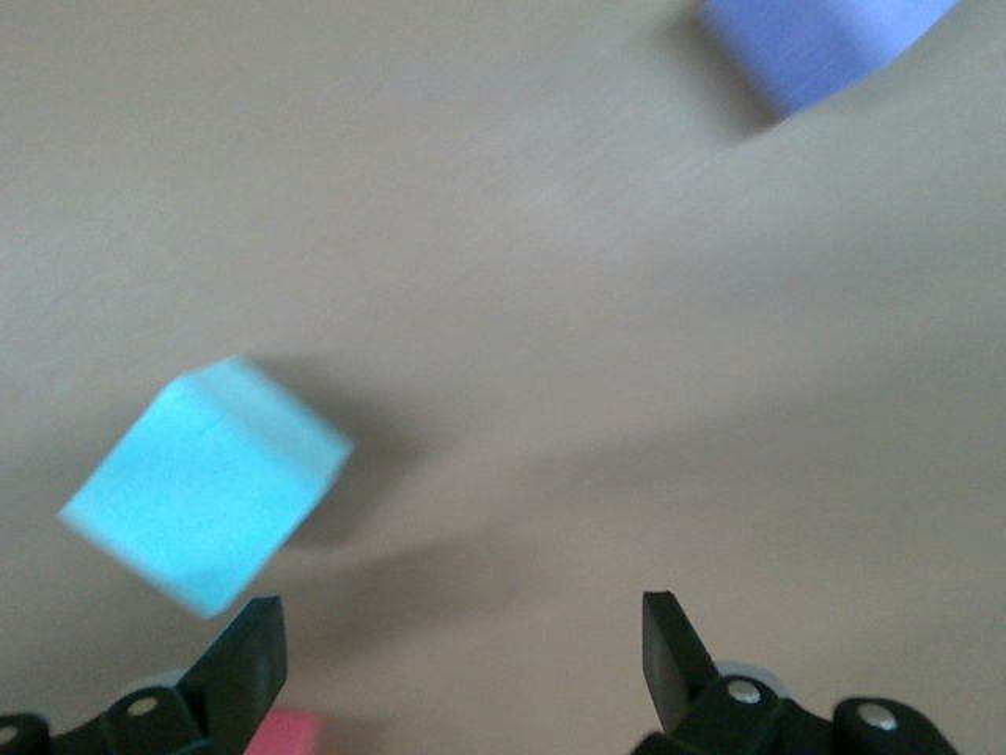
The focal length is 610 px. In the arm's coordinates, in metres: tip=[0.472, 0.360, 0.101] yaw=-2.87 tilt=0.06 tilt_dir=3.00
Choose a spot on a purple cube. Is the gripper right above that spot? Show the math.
Purple cube: at (827, 46)
Going straight down, the gripper lands at: (466, 479)
Offset right in the image ≈ 0.127 m
Offset up in the image ≈ 0.166 m
Image right, in the arm's axes = (cos(yaw), sin(yaw)) = (cos(-2.87), sin(-2.87)) = (-0.963, -0.268)
Image up, in the arm's axes = (-sin(yaw), cos(yaw)) = (0.268, -0.963)
Move = offset right × image right + offset up × image up = 0.127 × (-0.963, -0.268) + 0.166 × (0.268, -0.963) = (-0.078, -0.194) m
New position = tip + move = (0.472, 0.360) + (-0.078, -0.194) = (0.394, 0.166) m
Length of the move = √((-0.078)² + (-0.194)²) = 0.209 m
Lined up (within 0.02 m)? 0.209 ≥ 0.02, so no
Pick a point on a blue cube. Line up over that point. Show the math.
Blue cube: at (205, 485)
Going straight down, the gripper lands at: (466, 479)
Offset right in the image ≈ -0.085 m
Offset up in the image ≈ 0.022 m
Image right, in the arm's axes = (cos(yaw), sin(yaw)) = (cos(-2.87), sin(-2.87)) = (-0.963, -0.268)
Image up, in the arm's axes = (-sin(yaw), cos(yaw)) = (0.268, -0.963)
Move = offset right × image right + offset up × image up = -0.085 × (-0.963, -0.268) + 0.022 × (0.268, -0.963) = (0.088, 0.002) m
New position = tip + move = (0.472, 0.360) + (0.088, 0.002) = (0.560, 0.362) m
Length of the move = √(0.088² + 0.002²) = 0.088 m
Lined up before moving (within 0.02 m)? 0.088 ≥ 0.02, so no
